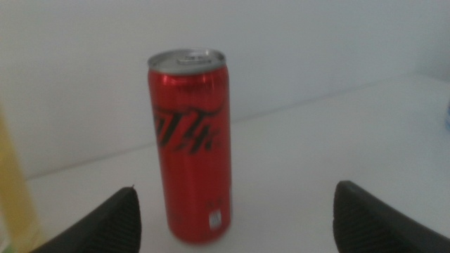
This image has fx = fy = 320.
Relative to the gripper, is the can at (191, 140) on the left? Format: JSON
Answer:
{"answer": true}
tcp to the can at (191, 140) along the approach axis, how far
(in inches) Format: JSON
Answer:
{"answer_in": 3.7}
